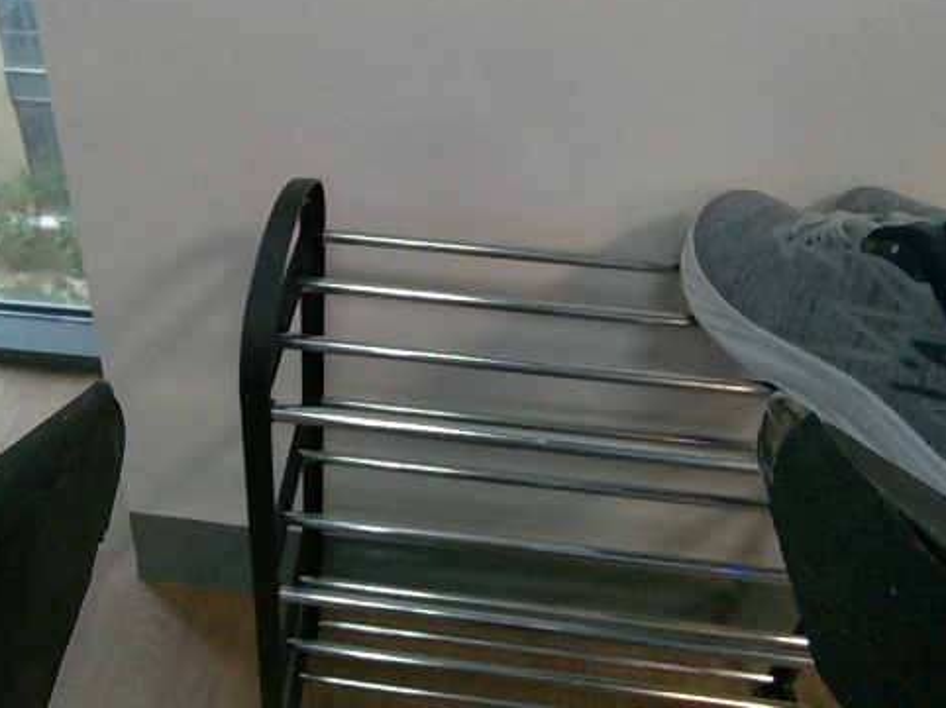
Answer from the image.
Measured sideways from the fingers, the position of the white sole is 0.194m to the right.
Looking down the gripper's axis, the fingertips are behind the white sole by 0.202m.
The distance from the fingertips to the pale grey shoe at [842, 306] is 0.332m.
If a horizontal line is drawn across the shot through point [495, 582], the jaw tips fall above it.
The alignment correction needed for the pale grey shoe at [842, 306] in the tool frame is 0.212m to the right and 0.132m down.
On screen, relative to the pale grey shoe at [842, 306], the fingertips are lower.
